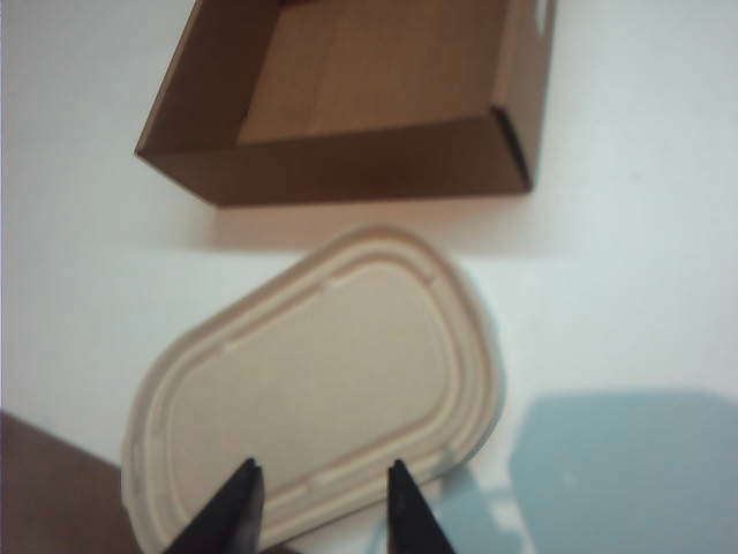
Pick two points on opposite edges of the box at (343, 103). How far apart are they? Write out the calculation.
Actual size ≈ 21.2 cm
Edges: (153, 103), (544, 103)
Size in the image = 544 − 153 = 391 px
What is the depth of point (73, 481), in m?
0.310
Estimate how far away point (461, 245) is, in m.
0.252
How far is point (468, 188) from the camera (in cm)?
25.2
